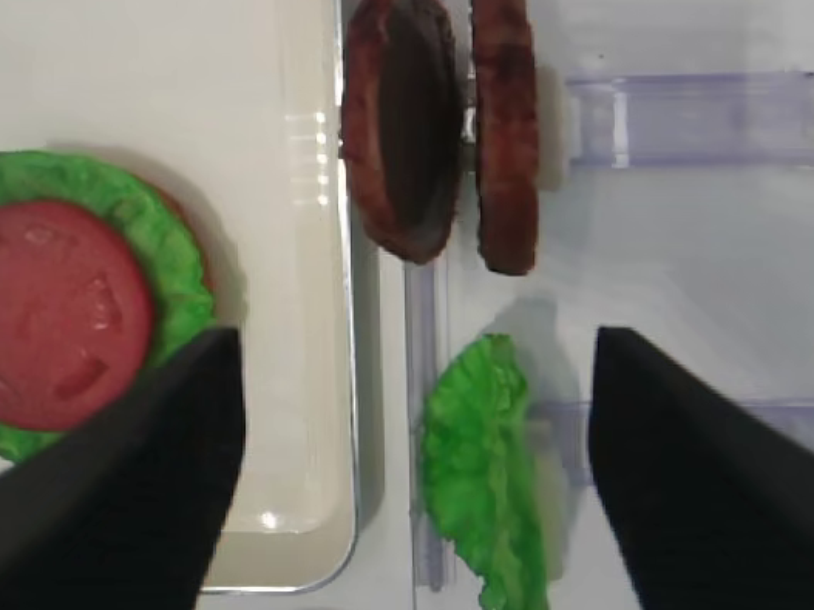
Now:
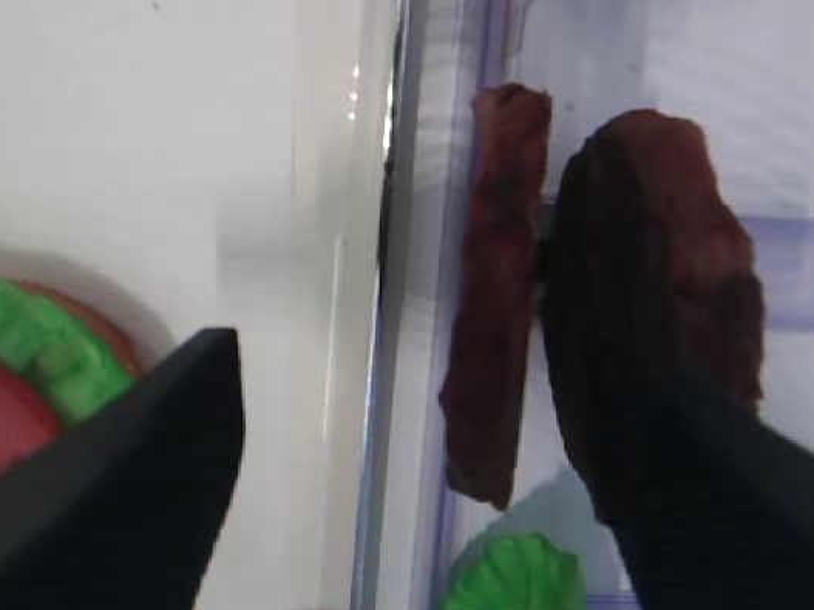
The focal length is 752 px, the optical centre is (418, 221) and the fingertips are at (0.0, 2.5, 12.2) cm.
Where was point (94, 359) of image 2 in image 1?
[150, 205]
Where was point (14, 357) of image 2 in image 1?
[98, 207]
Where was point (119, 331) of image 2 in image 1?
[172, 200]
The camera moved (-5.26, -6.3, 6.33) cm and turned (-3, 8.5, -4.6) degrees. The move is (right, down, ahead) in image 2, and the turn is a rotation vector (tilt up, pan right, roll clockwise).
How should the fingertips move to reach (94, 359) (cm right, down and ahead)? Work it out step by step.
Match in image 1: (150, 205)
Lens distortion: small
Corrected for the turn = (150, 205) rotated by (3, -8.5, 4.6) degrees = (19, 135)
Disparity in y = 135 - 359 = -224 px
Pixels from centre = 135 - 221 = -86 px
Depth = (focal length * move down - pixels from centre * move ahead) / disparity = (752 * (-6.3) - (-86) * 6.33) / (-224) = (-4737.6 - (-544.38)) / (-224) = -4193.22 / (-224) = 18.7 cm
Right of the camera = (x - centre x) * depth / focal length = (94 - 418) * 18.7 / 752 = -8.1 cm
Down from the camera = (y - centre y) * depth / focal length = (359 - 221) * 18.7 / 752 = 3.4 cm
From the fingertips = (right, down, depth) - fingertips = (-8.1, 3.4, 18.7) - (0.0, 2.5, 12.2) = (-8.1, 0.9, 6.5) cm
Is that point where the fingertips would close? no
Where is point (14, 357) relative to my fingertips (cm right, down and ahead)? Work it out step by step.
Match in image 1: (98, 207)
Lens distortion: small
Corrected for the turn = (98, 207) rotated by (3, -8.5, 4.6) degrees = (-41, 132)
Disparity in y = 132 - 357 = -225 px
Pixels from centre = 132 - 221 = -89 px
Depth = (focal length * move down - pixels from centre * move ahead) / disparity = (752 * (-6.3) - (-89) * 6.33) / (-225) = (-4737.6 - (-563.37)) / (-225) = -4174.23 / (-225) = 18.6 cm
Right of the camera = (x - centre x) * depth / focal length = (14 - 418) * 18.6 / 752 = -10.0 cm
Down from the camera = (y - centre y) * depth / focal length = (357 - 221) * 18.6 / 752 = 3.4 cm
From the fingertips = (right, down, depth) - fingertips = (-10.0, 3.4, 18.6) - (0.0, 2.5, 12.2) = (-10.0, 0.9, 6.4) cm
Is that point where the fingertips would close? no
